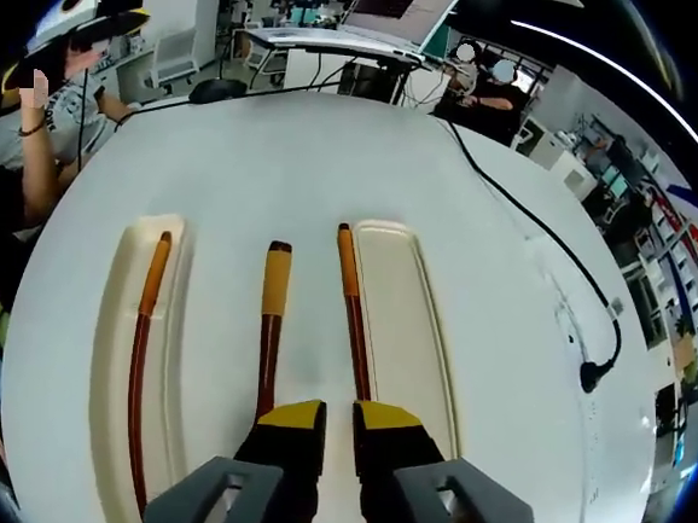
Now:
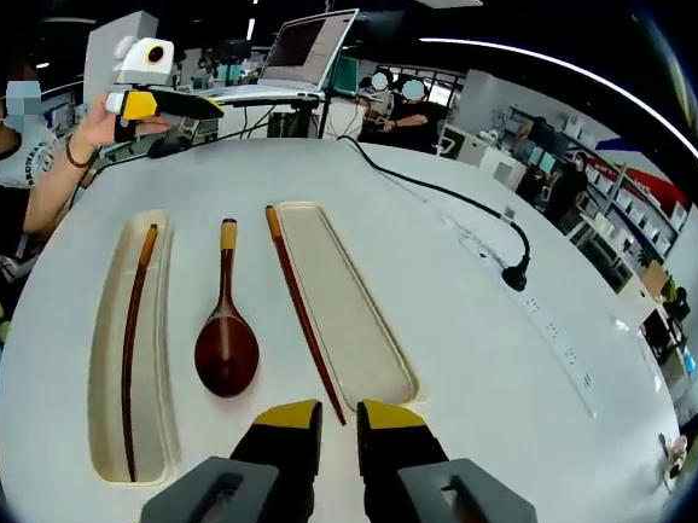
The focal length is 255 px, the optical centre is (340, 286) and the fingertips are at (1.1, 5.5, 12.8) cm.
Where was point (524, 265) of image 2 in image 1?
[605, 369]
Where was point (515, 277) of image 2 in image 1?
[590, 377]
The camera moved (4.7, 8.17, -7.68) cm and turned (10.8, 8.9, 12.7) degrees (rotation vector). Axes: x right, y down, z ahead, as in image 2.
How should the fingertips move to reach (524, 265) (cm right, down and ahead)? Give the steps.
Match in image 1: (605, 369)
Lens distortion: too large to triangulate
Depth ≈ 25.0 cm
Right of the camera ≈ 22.3 cm
Down from the camera ≈ -2.6 cm
From the fingertips = (right, down, depth) − fingertips = (22.3, -2.6, 25.0) − (1.1, 5.5, 12.8) = (21.2, -8.1, 12.2) cm
Is that point where the fingertips would close? no
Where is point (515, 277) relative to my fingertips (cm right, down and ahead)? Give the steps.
Match in image 1: (590, 377)
Lens distortion: too large to triangulate
Depth ≈ 26.0 cm
Right of the camera ≈ 21.3 cm
Down from the camera ≈ -1.1 cm
From the fingertips = (right, down, depth) − fingertips = (21.3, -1.1, 26.0) − (1.1, 5.5, 12.8) = (20.2, -6.6, 13.2) cm
Is that point where the fingertips would close? no
